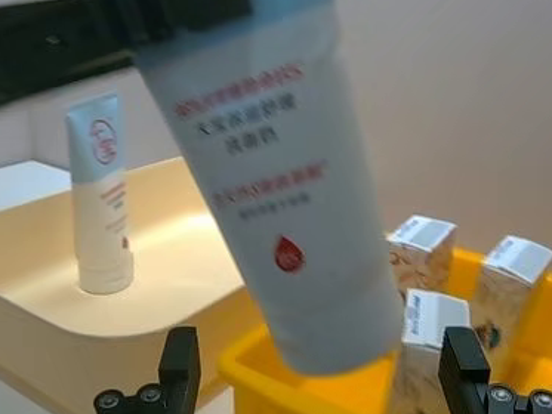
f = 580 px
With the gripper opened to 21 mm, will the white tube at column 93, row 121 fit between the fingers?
No
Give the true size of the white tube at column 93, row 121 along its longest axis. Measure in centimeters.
17.4 cm
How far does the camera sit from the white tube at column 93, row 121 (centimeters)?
47.9 cm
